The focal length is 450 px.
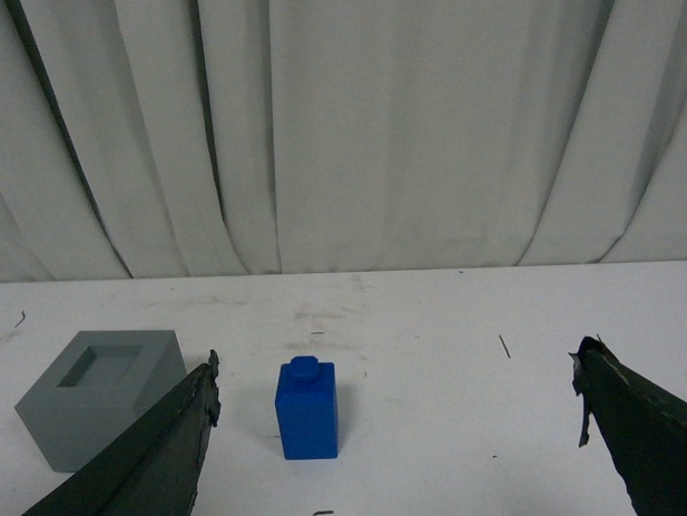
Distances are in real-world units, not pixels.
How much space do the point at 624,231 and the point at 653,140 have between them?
0.427 ft

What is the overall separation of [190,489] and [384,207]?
496 mm

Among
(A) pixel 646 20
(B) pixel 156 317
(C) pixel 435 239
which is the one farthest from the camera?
(C) pixel 435 239

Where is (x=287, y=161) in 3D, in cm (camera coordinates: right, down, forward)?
(-6.4, -11.1, 51.3)

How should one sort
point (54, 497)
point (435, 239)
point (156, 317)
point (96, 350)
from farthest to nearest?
point (435, 239)
point (156, 317)
point (96, 350)
point (54, 497)

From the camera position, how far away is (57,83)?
0.455 m

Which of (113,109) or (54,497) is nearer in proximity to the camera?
(54,497)

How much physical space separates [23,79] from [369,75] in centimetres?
35.7

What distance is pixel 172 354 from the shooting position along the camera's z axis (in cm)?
39.7

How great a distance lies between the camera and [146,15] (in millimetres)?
421

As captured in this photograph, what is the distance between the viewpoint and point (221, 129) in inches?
19.30

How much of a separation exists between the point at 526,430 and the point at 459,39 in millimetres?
385

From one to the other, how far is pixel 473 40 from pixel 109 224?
18.99 inches

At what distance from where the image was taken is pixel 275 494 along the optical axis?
346mm

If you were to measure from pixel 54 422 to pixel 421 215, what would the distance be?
1.446 feet

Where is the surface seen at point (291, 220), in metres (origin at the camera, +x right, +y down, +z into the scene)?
(-0.067, -0.048, 0.567)

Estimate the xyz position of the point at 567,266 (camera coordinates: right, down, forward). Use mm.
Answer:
(323, 13, 637)

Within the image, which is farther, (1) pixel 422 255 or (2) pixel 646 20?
(1) pixel 422 255

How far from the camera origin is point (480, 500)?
0.337 m

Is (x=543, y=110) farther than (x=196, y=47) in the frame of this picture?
Yes

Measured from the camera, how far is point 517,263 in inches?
25.10

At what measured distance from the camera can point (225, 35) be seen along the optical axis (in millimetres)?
435

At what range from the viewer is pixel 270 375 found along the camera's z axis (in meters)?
0.465
